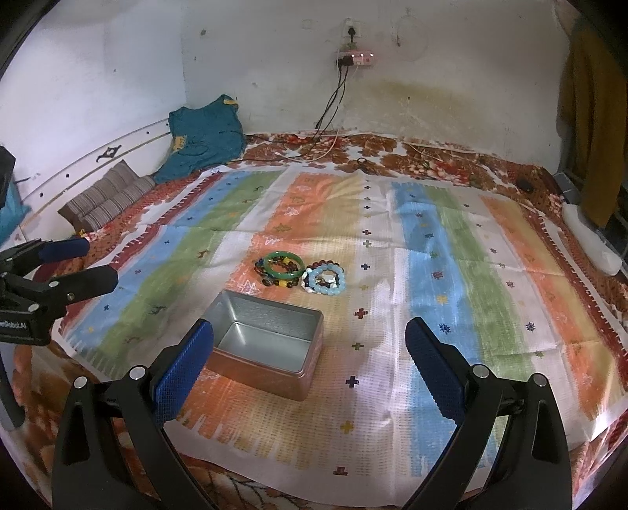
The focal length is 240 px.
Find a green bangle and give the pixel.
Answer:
[283, 266]

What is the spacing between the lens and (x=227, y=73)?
96.0 cm

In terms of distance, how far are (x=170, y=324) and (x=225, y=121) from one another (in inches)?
43.58

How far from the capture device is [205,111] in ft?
3.414

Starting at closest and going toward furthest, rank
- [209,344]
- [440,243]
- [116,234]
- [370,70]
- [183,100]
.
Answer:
1. [209,344]
2. [440,243]
3. [116,234]
4. [370,70]
5. [183,100]

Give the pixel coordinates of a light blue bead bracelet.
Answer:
(326, 279)

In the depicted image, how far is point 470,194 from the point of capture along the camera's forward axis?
2.304 ft

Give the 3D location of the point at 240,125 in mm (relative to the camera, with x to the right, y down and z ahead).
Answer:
(-396, -709, 1124)

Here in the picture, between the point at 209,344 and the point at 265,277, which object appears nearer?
the point at 209,344

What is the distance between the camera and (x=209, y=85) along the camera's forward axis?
3.332ft

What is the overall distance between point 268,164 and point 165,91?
842 mm

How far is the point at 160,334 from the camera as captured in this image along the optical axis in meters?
0.306

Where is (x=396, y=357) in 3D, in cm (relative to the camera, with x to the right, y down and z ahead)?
(11.0, 13.4, 28.7)

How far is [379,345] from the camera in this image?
0.296 meters

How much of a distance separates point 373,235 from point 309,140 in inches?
29.16

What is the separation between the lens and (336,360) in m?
0.290

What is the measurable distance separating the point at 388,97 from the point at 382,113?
9.0 cm

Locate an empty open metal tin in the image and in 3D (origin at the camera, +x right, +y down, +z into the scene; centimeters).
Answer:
[267,345], at (-6.3, 12.1, 31.0)

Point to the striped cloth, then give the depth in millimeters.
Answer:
(451, 275), 408 millimeters

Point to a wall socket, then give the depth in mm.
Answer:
(353, 55), 752 mm

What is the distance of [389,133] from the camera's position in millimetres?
993

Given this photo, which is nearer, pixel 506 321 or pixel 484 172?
pixel 506 321
